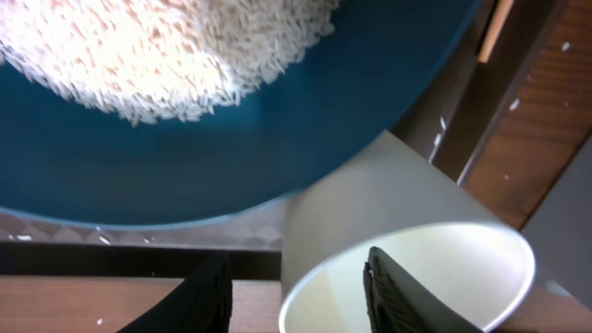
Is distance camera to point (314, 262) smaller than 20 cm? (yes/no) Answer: yes
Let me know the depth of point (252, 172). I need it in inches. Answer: Roughly 4.5 in.
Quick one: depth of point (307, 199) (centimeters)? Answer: Maybe 10.1 cm.
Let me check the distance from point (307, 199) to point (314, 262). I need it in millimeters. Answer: Somewhere around 27 mm.
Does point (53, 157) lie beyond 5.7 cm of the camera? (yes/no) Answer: yes
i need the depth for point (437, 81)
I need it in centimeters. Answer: It's roughly 14.3 cm from the lens.
